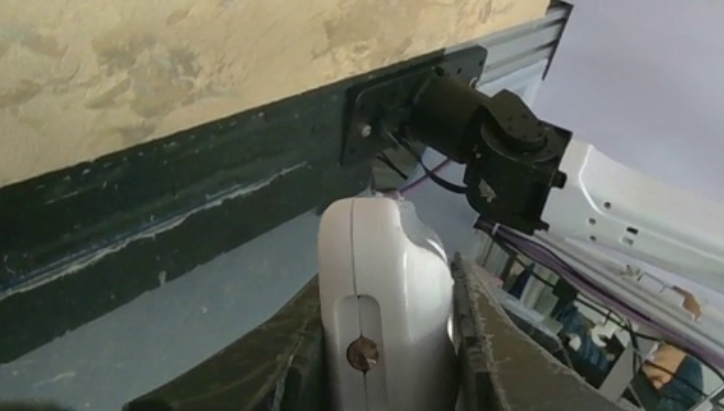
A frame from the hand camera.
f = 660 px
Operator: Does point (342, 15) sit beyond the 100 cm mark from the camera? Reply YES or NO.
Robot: NO
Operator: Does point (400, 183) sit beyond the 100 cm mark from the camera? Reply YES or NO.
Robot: NO
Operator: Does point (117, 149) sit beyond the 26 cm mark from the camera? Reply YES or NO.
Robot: YES
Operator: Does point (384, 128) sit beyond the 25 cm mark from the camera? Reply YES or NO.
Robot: YES
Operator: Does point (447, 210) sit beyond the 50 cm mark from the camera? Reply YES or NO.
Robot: YES
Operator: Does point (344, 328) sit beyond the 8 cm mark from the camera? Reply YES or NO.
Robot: YES
